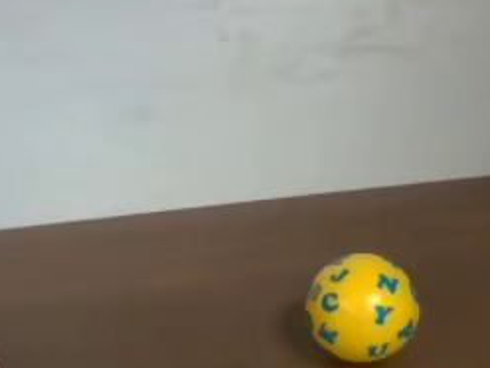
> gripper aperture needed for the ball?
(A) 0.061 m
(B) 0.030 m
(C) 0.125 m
(A) 0.061 m
